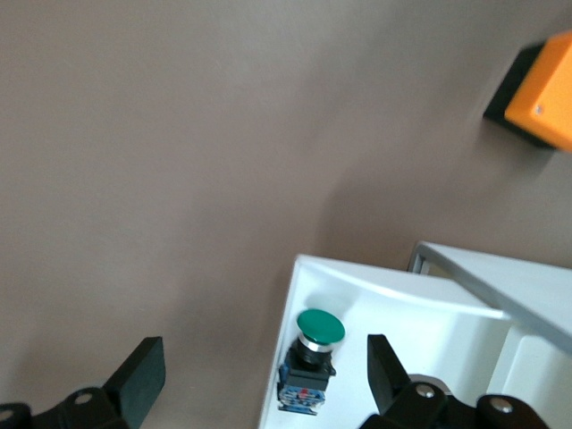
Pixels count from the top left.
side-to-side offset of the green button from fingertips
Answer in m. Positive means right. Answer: 0.037
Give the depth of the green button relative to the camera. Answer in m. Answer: 0.251
